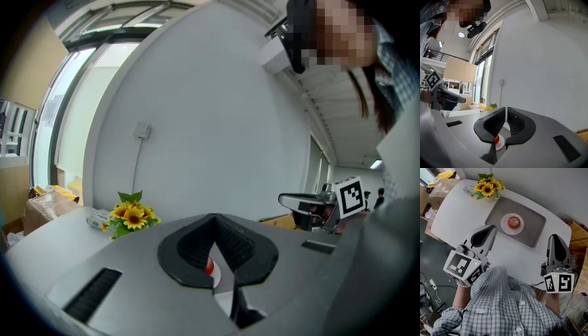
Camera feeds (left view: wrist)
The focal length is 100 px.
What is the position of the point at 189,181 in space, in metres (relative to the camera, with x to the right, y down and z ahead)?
(-0.137, 0.088, 0.598)

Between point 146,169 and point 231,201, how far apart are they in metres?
0.612

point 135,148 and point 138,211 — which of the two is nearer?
point 138,211

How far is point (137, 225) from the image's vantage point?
0.857 feet

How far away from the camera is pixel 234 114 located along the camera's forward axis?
26.39 inches

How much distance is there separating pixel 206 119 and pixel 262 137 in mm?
498

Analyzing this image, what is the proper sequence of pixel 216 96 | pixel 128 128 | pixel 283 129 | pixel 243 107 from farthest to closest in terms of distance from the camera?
pixel 283 129
pixel 243 107
pixel 216 96
pixel 128 128

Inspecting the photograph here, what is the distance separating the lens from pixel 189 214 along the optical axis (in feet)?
1.997

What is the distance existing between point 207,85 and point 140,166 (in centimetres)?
69.4

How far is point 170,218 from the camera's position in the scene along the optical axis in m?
0.570

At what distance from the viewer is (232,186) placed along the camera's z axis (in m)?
0.707

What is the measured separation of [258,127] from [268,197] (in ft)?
2.143

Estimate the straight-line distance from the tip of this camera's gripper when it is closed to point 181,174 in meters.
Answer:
0.507

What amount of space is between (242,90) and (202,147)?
0.599 metres

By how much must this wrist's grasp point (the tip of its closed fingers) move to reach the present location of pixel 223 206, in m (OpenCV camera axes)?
(0.079, 0.239, 0.582)

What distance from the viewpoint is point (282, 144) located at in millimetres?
894

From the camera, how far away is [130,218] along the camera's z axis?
0.271m

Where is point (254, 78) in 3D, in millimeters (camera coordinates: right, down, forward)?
(409, -846, 716)

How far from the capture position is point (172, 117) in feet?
1.752

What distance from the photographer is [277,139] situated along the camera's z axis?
0.862 meters

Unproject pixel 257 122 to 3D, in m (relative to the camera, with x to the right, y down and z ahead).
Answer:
(0.381, -0.372, 0.749)

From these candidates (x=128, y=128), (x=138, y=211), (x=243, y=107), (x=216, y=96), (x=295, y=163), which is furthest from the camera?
(x=295, y=163)

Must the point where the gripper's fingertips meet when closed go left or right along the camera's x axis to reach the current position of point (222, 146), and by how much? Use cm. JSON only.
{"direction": "right", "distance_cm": 6.3}

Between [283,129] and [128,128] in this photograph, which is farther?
[283,129]

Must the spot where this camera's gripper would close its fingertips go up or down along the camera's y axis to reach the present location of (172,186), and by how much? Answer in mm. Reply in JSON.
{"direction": "down", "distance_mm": 64}

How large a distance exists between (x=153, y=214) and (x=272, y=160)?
0.990 meters
